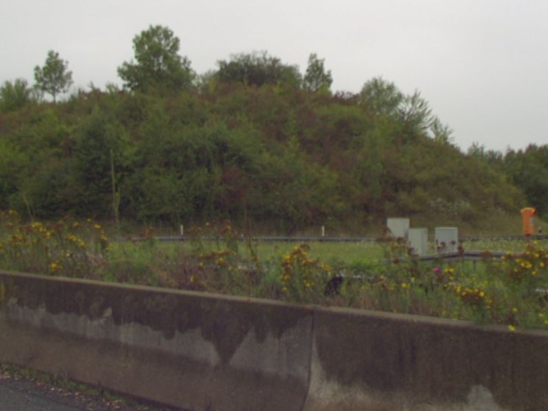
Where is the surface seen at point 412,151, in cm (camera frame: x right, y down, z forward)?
(1228, -475, 7092)

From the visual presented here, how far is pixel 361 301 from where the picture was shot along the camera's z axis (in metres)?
5.41

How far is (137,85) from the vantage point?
75028 mm

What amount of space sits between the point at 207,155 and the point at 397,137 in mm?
23786

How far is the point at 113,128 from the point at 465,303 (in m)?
61.9

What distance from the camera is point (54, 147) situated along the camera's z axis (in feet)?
211

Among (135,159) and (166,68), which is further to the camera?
(166,68)

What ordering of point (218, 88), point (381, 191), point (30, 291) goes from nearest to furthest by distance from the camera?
point (30, 291) < point (381, 191) < point (218, 88)

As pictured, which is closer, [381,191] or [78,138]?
[78,138]

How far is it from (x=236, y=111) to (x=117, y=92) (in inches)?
431

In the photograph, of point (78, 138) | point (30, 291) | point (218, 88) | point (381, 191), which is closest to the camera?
point (30, 291)

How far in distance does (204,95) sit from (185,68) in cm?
334

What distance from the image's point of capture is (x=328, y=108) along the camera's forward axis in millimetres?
76228

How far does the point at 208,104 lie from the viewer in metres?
71.4

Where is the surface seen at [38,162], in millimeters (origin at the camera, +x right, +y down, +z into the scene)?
(-19118, -3404, 61739)

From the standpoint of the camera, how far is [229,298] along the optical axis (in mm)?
6226

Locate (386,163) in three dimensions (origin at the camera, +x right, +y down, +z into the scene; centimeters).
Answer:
(916, -334, 6487)

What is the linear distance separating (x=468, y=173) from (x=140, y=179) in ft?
105

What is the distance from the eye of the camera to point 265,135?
215 feet

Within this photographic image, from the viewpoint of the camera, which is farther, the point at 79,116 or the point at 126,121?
the point at 79,116

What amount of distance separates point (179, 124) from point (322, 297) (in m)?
63.2

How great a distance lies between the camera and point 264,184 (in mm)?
59615

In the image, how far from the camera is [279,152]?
208ft
